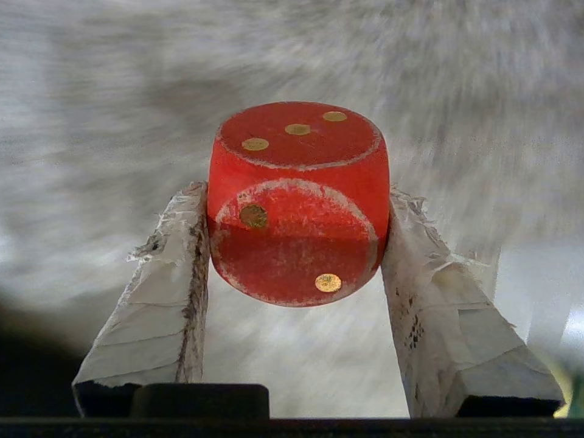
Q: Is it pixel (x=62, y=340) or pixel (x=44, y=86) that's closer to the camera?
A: Pixel (x=44, y=86) is closer.
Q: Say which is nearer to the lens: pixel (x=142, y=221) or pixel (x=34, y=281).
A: Looks like pixel (x=142, y=221).
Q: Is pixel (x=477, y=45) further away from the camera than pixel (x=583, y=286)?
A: No.
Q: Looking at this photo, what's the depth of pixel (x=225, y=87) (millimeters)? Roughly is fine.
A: It's 269 millimetres away.
